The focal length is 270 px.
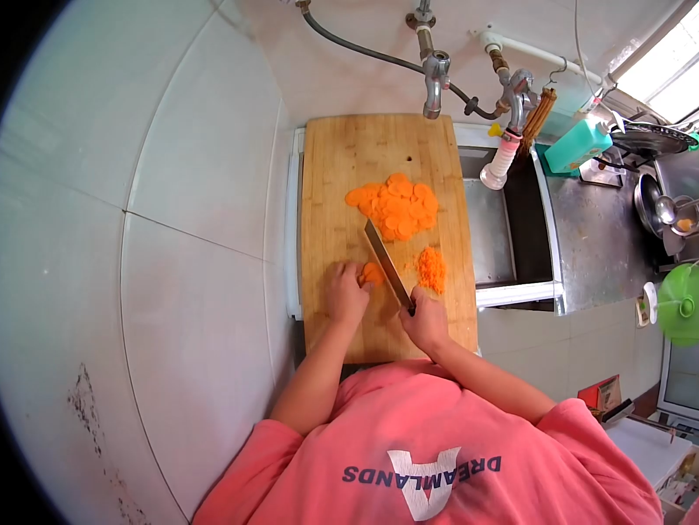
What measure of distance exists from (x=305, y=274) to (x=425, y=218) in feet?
0.897

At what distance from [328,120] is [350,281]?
400 mm

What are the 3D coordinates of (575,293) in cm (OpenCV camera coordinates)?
(58.6, 8.4, 51.5)

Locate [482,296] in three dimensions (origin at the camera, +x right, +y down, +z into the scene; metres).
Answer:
(0.289, 0.076, 0.534)

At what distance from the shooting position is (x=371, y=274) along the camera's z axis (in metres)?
0.531

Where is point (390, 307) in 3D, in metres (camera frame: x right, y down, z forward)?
(0.082, 0.090, 0.530)

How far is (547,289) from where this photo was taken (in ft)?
1.722

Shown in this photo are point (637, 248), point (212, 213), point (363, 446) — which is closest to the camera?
point (363, 446)

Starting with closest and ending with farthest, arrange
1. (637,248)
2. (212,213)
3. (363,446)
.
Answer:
(363,446)
(212,213)
(637,248)

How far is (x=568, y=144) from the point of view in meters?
0.453

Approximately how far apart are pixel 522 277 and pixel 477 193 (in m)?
0.312

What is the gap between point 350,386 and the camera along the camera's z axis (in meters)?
0.440

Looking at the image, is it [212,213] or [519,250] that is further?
[519,250]

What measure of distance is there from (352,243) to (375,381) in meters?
0.274

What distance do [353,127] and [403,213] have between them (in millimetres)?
254

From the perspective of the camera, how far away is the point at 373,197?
529 mm

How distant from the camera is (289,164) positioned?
0.597 m

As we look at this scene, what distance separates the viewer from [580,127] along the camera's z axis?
0.388 meters

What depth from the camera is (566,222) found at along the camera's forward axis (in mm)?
541

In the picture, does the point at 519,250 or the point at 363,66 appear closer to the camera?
the point at 363,66

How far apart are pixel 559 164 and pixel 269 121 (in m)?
0.708

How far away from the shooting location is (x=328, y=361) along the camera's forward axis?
0.401 meters
